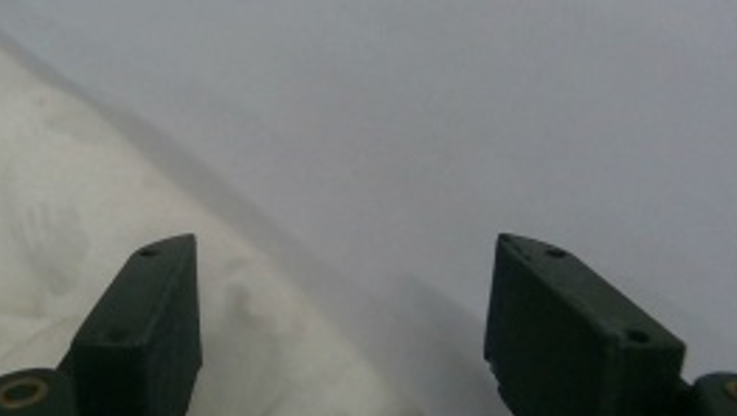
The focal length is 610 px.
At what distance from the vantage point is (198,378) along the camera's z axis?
0.09m

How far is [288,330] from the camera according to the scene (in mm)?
92

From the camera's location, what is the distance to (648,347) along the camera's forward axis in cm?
7.0

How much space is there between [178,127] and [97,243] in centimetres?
4.9

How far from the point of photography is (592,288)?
83 mm

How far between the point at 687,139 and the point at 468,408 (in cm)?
7.5

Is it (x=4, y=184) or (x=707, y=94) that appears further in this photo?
(x=707, y=94)

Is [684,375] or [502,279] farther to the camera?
[684,375]

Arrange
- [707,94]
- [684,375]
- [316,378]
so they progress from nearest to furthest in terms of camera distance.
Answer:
1. [316,378]
2. [684,375]
3. [707,94]

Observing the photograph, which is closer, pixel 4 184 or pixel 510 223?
pixel 4 184

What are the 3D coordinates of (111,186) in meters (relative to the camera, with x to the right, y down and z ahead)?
(-0.046, -0.004, 0.105)

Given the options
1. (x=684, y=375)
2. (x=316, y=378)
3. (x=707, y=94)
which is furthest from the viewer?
(x=707, y=94)

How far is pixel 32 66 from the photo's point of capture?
0.15 metres

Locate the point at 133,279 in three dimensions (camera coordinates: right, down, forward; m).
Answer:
(-0.031, 0.009, 0.077)

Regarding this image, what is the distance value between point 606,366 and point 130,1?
146mm

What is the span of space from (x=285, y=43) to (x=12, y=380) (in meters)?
0.11

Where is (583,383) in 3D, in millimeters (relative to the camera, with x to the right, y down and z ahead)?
(25, 21, 75)

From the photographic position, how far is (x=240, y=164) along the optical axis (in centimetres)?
13.4

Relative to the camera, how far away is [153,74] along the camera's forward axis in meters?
0.15

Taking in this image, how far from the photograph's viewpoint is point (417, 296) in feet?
0.39

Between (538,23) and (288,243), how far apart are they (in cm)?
8.1

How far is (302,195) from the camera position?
12.9 cm

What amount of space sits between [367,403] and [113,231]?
51 millimetres
